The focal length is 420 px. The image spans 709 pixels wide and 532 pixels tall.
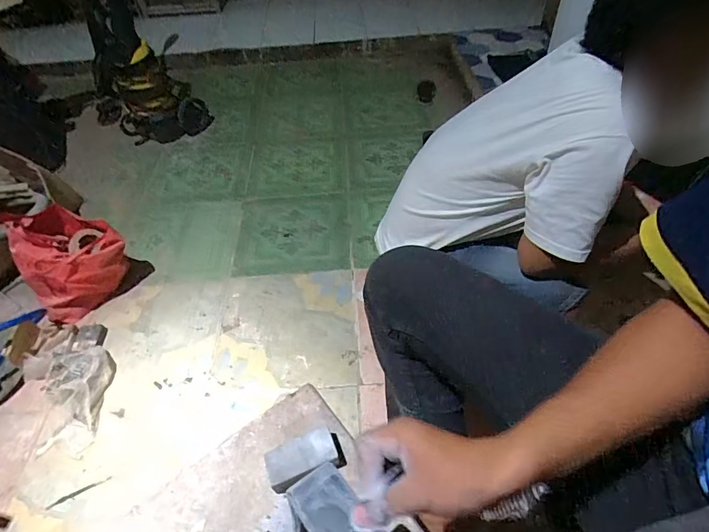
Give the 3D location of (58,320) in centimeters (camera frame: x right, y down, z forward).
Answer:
(-84.5, 15.7, 122.4)

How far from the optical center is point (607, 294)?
762 mm

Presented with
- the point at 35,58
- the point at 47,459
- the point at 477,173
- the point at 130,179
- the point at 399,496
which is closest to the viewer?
the point at 399,496

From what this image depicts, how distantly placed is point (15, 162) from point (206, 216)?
0.716m

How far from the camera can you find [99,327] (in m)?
1.215

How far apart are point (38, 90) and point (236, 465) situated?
7.892ft

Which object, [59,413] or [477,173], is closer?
[477,173]

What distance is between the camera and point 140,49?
5.272 feet

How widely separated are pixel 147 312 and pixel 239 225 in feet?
1.378

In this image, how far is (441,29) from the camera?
224.3 centimetres

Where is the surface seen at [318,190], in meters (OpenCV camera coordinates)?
(-0.134, -0.285, 1.609)

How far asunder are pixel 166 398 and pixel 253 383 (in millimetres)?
224

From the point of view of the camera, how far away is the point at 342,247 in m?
1.434

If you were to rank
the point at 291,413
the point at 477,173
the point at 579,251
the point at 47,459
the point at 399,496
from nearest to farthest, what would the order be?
the point at 399,496, the point at 291,413, the point at 579,251, the point at 477,173, the point at 47,459

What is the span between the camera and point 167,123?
185.0 centimetres

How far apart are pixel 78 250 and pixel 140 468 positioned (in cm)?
60.8

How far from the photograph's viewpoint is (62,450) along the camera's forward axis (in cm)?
102.4

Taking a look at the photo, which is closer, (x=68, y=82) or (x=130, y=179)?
(x=130, y=179)

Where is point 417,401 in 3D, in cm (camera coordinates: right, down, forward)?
(8.7, 18.7, 58.4)

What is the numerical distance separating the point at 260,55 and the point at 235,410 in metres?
1.996

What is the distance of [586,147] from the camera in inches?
25.49

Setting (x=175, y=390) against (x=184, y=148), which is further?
(x=184, y=148)

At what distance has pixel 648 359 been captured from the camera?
0.345 m
